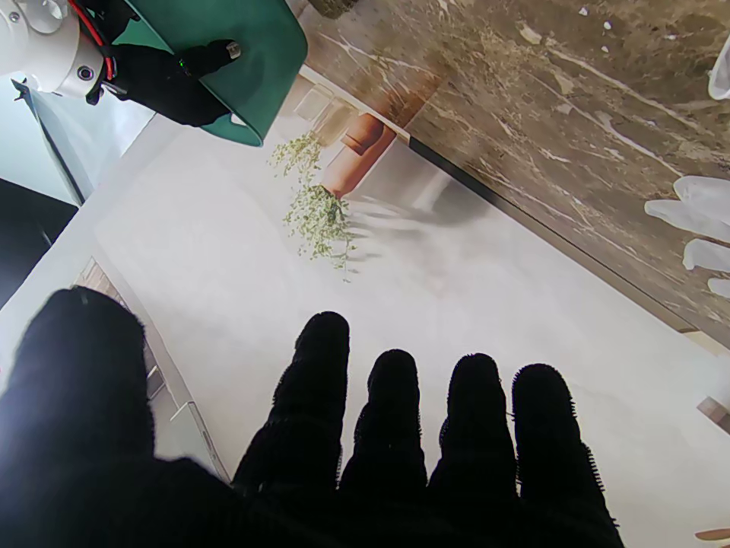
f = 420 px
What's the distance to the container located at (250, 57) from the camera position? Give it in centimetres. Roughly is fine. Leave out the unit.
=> 45
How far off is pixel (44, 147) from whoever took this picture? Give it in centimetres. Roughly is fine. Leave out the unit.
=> 214
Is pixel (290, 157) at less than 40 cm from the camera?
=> no
